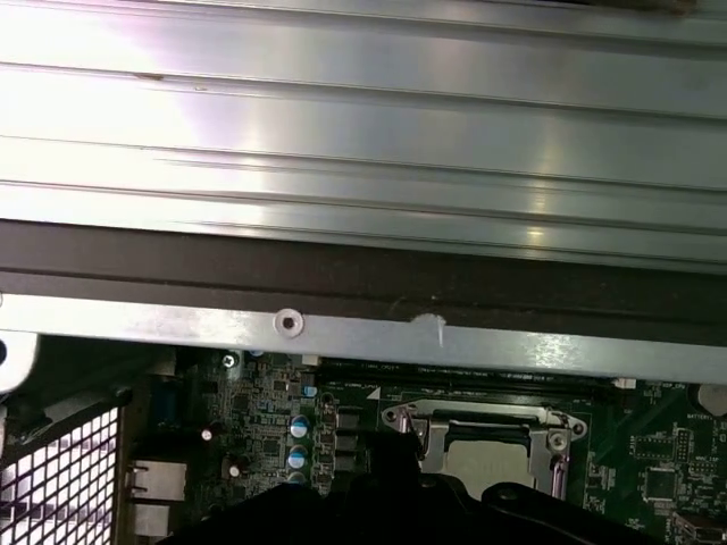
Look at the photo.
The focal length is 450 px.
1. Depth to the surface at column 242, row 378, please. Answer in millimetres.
223
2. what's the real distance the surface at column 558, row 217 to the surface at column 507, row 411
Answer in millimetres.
104
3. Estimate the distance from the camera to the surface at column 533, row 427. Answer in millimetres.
218
